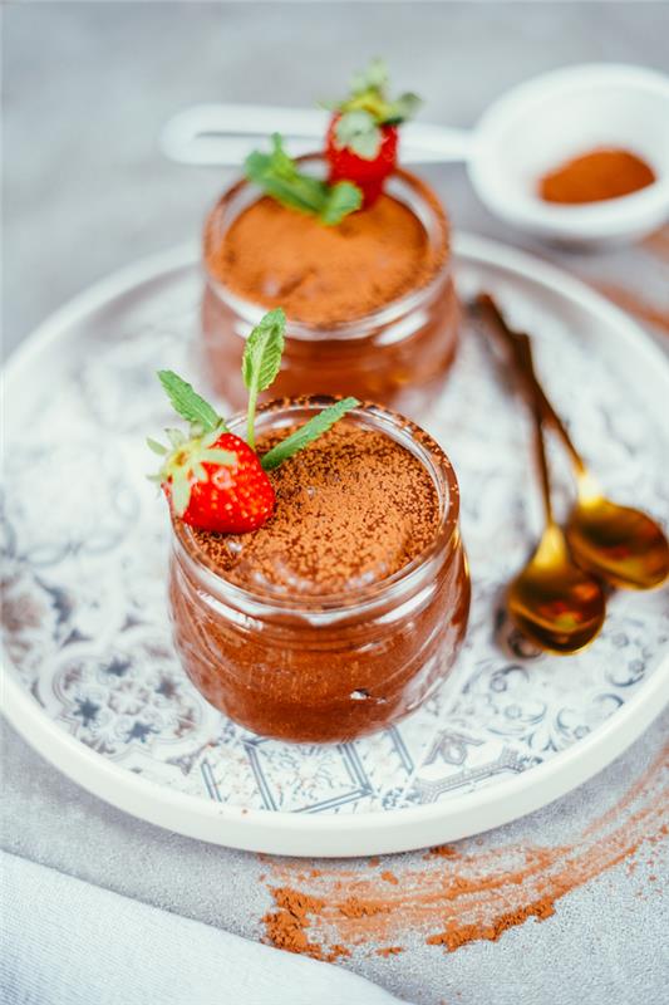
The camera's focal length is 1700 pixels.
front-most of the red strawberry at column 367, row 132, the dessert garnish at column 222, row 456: The dessert garnish
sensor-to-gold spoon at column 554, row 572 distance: 50.4 centimetres
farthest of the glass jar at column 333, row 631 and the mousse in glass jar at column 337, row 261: The mousse in glass jar
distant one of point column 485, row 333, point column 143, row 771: Point column 485, row 333
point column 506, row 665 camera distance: 48.6 centimetres
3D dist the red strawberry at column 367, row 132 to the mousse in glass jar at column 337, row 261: 4.0 centimetres
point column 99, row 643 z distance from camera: 49.5 centimetres
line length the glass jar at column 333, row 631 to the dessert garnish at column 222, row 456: 5.2 centimetres
